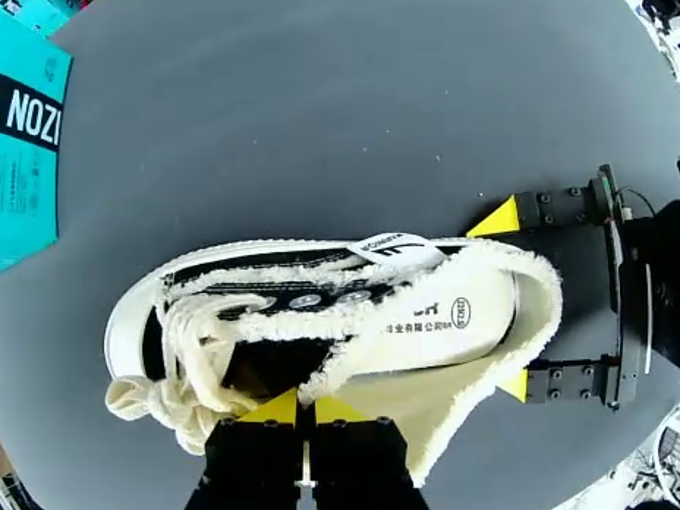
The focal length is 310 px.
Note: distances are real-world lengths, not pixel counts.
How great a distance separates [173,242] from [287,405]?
143 mm

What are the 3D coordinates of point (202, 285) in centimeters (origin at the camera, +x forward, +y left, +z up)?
(13.0, 6.2, -1.3)

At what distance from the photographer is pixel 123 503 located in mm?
178

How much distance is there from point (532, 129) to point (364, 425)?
22.4 cm

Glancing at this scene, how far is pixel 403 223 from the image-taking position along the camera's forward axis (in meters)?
0.183

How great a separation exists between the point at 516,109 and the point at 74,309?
38.3 cm

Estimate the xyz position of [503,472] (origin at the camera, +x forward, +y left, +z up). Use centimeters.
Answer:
(17.8, -13.8, -16.9)

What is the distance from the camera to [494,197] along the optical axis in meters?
0.183

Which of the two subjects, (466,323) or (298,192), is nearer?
(466,323)

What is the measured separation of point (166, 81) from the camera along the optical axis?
0.620 feet

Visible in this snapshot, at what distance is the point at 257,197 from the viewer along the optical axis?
0.606ft

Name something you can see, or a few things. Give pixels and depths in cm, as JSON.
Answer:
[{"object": "shoe tongue", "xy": [263, 364], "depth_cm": 11.7}]

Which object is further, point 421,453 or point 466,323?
point 466,323

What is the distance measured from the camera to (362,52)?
18.7cm

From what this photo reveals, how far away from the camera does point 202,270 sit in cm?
14.0

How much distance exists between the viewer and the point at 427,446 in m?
0.093

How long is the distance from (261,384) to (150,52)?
11.01 inches

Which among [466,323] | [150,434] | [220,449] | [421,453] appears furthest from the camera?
[150,434]
